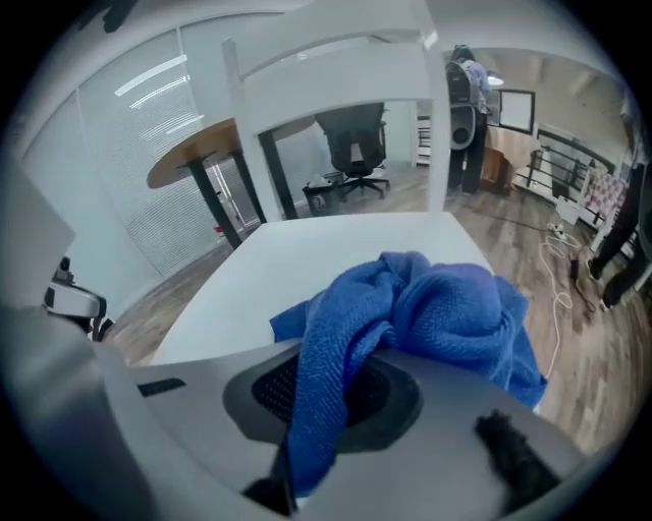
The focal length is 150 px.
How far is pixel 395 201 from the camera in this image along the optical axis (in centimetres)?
131.1

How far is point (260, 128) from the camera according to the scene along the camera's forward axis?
20.8 cm

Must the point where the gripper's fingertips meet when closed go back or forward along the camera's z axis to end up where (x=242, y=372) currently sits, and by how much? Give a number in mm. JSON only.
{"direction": "back", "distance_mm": 49}

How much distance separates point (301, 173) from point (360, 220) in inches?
64.55

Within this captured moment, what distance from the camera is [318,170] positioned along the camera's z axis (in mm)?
1651

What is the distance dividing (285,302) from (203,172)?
915 millimetres

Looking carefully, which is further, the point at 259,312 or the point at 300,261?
the point at 300,261

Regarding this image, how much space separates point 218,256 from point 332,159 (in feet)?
4.567

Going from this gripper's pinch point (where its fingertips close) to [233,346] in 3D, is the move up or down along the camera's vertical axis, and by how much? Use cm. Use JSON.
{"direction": "down", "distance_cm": 3.3}

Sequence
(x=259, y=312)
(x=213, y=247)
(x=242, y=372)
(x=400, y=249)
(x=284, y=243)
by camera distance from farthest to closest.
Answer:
(x=213, y=247) > (x=284, y=243) > (x=400, y=249) > (x=259, y=312) > (x=242, y=372)

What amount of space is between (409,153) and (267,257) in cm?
333.6

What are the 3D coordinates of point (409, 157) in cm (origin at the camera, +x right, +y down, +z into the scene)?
(152.9, -198.4, 237.2)

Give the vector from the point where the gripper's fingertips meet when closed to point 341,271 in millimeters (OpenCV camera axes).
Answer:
(23, -42, 73)

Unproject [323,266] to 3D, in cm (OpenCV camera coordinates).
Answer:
(-0.6, 0.6, 19.2)

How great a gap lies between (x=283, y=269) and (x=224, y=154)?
99.2 centimetres

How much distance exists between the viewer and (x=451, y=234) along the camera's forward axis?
0.187 meters

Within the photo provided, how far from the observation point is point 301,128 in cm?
76.6

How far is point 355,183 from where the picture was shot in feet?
4.926

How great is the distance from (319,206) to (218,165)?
41.08 inches

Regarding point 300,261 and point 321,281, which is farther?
point 300,261

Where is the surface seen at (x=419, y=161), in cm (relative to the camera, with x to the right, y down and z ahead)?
(176.5, -195.4, 240.2)

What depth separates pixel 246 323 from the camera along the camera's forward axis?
149mm

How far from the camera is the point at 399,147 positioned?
7.063 ft

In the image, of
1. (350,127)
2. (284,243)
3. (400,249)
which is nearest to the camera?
(400,249)

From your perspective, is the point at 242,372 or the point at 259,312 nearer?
the point at 242,372

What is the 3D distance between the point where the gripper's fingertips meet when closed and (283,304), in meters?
0.067

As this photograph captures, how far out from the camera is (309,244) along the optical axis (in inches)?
9.17
